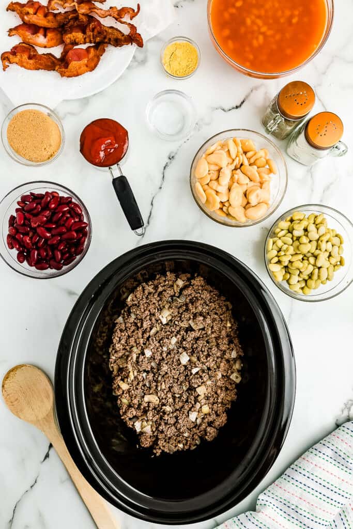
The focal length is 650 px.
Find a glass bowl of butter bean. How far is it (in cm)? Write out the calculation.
Pixel: (239, 178)
Edge pixels: (220, 223), (257, 133)
Size in the image = √((257 − 220)² + (223 − 133)²) = 97 px
Physical size ≈ 12.5 cm
Depth = focal length × physical size / size in the image = 650 × 12.5 / 97 = 83.8 cm
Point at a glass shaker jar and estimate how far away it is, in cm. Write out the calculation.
Pixel: (288, 109)
Edge pixels: (269, 133), (307, 84)
Size in the image = √((307 − 269)² + (133 − 84)²) = 62 px
Physical size ≈ 7.7 cm
Depth = focal length × physical size / size in the image = 650 × 7.7 / 62 = 80.7 cm
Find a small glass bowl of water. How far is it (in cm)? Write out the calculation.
Pixel: (171, 114)
Edge pixels: (159, 92), (183, 138)
Size in the image = √((183 − 159)² + (138 − 92)²) = 52 px
Physical size ≈ 7.1 cm
Depth = focal length × physical size / size in the image = 650 × 7.1 / 52 = 88.8 cm
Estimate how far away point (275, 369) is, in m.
0.726
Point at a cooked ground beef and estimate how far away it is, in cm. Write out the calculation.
Pixel: (174, 361)
Edge pixels: (173, 452), (179, 274)
Size in the image = √((179 − 173)² + (452 − 274)²) = 178 px
Physical size ≈ 22.2 cm
Depth = focal length × physical size / size in the image = 650 × 22.2 / 178 = 81.1 cm
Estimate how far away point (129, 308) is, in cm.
81.5
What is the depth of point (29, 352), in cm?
86.5
